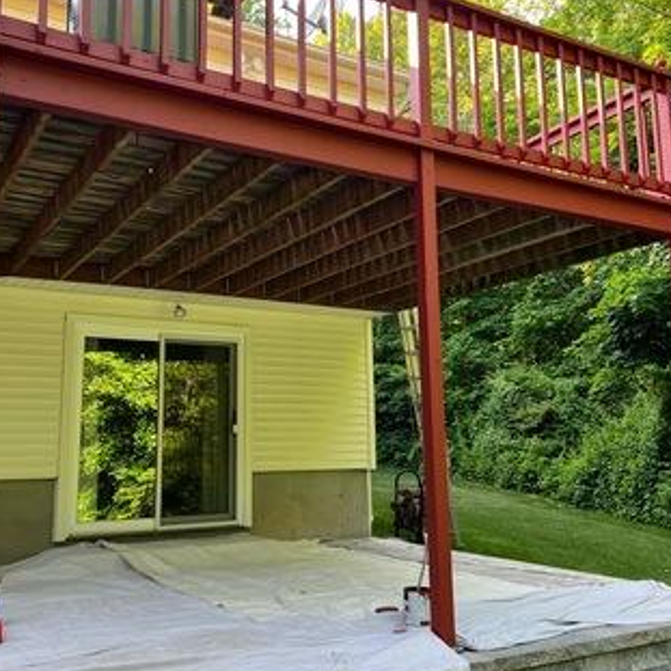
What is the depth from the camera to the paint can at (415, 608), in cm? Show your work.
Opposite edges: (416, 585), (416, 626)
Actual span across the view: about 21.3 cm
Span in the image = 626 - 585 = 41 px
Focal length: about 770 px
Distance from the camera = focal length * actual span / span in the image = 770 * 21.3 / 41 = 400.0 cm
